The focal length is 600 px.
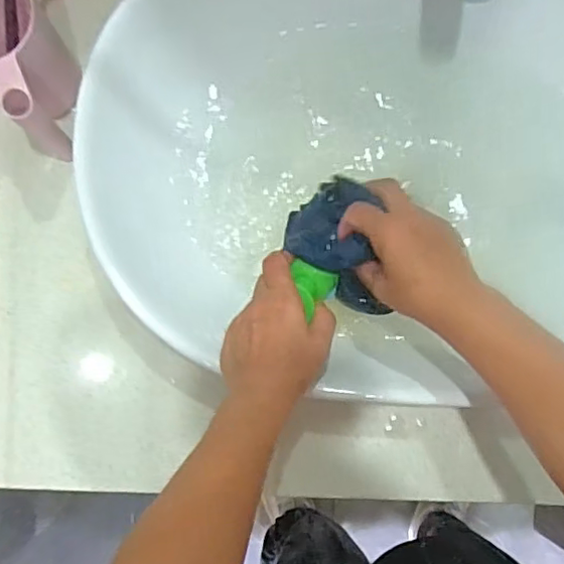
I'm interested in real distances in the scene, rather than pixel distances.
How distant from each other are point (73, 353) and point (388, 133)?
0.369 metres

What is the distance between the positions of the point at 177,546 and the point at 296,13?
474mm

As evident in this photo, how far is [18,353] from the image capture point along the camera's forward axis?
22.61 inches

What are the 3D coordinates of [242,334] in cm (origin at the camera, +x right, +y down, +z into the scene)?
(-2.8, 4.7, 47.5)

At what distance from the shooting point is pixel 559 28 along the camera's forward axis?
0.580 meters

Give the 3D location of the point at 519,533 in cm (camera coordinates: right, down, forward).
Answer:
(52.2, 55.1, 116.3)

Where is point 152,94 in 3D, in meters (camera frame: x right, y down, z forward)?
(-0.101, -0.143, 0.568)

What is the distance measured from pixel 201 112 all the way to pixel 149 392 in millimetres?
253

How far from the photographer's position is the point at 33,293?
584 millimetres

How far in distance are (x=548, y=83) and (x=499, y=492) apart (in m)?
0.393

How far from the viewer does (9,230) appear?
0.597m

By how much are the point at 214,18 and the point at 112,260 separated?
0.224 metres

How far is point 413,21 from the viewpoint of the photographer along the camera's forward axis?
604mm

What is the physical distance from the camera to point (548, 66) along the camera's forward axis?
59.5cm

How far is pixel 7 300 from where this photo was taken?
1.910ft

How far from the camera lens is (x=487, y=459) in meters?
0.520

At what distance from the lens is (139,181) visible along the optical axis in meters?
0.557

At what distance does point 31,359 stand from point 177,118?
0.819 feet
